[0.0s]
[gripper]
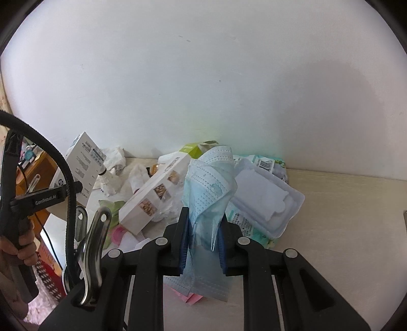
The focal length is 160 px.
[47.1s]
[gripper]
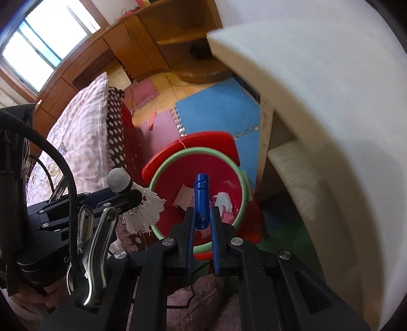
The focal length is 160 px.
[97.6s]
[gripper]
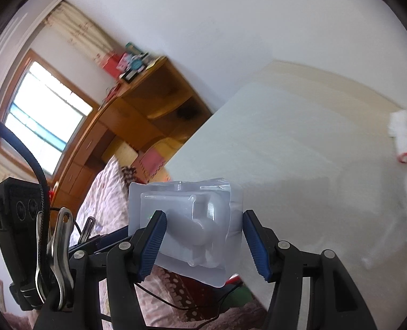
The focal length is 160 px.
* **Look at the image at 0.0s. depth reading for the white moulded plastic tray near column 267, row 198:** 213 mm
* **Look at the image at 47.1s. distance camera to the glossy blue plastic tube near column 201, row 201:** 130 mm
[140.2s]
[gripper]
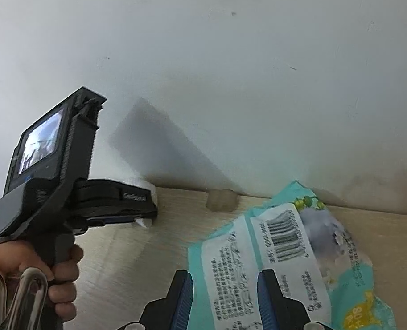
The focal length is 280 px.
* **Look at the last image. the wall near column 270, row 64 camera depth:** 180 mm
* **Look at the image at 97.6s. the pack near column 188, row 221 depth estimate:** 98 mm
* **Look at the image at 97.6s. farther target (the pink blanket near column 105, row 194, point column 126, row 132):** point column 126, row 132
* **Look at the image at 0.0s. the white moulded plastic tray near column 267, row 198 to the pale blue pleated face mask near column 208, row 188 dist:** 144 mm
